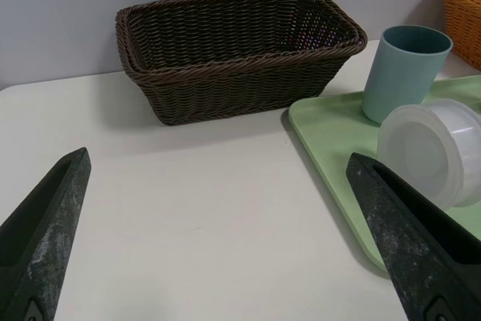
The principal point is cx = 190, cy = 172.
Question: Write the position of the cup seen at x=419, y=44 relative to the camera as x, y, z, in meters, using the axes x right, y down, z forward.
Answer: (0.271, -0.151, 0.406)

